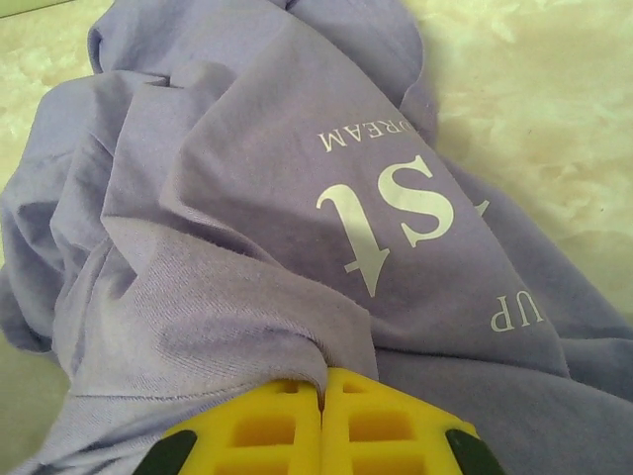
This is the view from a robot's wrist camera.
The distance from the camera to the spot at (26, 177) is twenty-four centimetres.
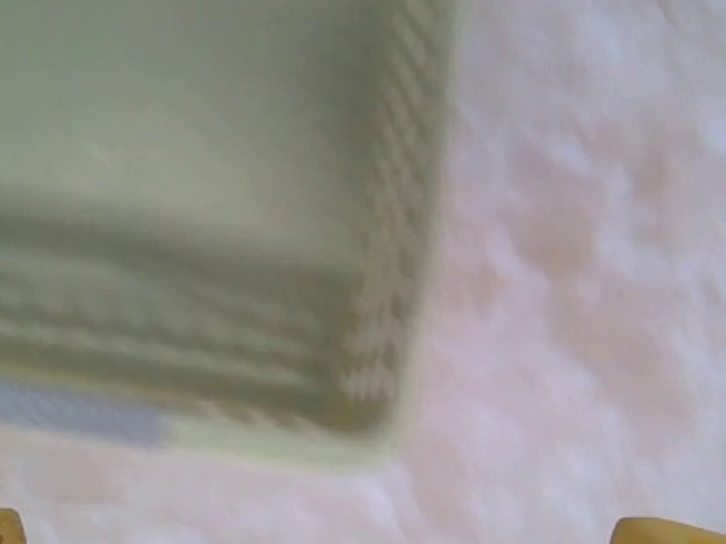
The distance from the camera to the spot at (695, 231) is thirty-two centimetres.
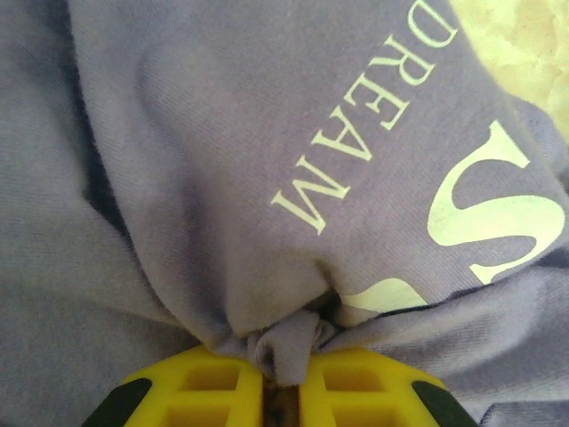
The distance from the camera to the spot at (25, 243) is eight centimetres.
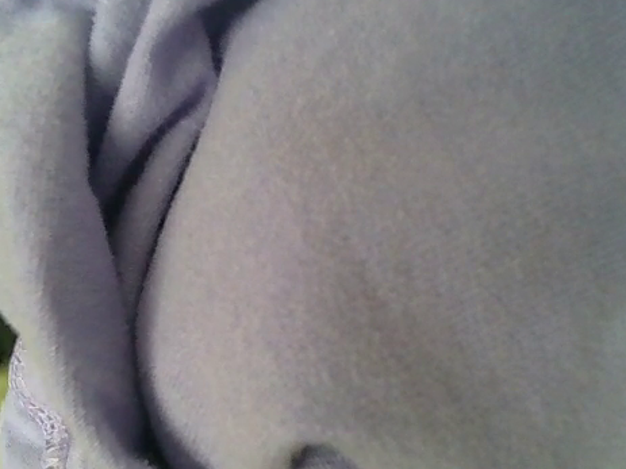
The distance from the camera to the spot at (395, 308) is six centimetres.
